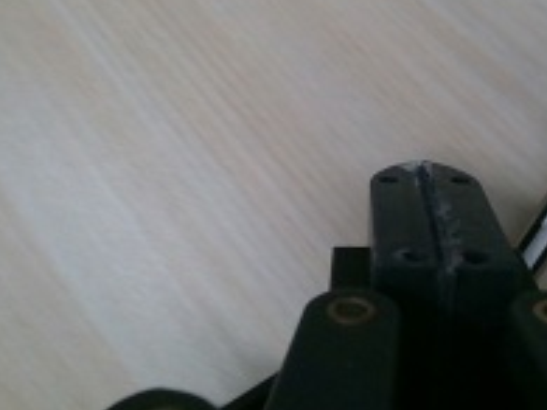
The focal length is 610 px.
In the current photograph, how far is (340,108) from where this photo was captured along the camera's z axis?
0.123m

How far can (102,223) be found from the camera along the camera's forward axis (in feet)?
0.445

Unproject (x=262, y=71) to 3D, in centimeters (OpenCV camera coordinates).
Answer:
(-0.2, -2.8, 12.9)

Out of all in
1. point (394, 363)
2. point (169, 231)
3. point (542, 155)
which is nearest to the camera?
point (394, 363)

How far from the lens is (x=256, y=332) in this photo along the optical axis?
123 mm

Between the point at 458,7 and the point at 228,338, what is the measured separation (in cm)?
8.1

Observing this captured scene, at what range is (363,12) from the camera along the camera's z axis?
12.4 centimetres

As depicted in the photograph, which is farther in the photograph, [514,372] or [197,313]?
[197,313]

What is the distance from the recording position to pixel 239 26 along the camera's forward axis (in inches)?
5.18

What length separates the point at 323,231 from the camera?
0.121 meters

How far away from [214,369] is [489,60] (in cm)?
8.1

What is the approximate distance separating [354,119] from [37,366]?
0.083 metres

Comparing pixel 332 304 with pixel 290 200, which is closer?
pixel 332 304

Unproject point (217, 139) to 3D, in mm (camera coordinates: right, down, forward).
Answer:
(-11, -14, 130)

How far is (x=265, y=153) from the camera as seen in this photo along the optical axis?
126 mm

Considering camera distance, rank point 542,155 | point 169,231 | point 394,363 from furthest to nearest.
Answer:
point 169,231 > point 542,155 > point 394,363

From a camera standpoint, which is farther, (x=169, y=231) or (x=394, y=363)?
(x=169, y=231)

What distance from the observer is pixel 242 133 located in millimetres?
128

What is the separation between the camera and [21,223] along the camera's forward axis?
14.1 centimetres

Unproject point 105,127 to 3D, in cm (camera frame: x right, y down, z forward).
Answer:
(-3.6, -1.7, 13.8)

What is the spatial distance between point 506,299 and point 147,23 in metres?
0.101

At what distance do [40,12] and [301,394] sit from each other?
4.81 inches
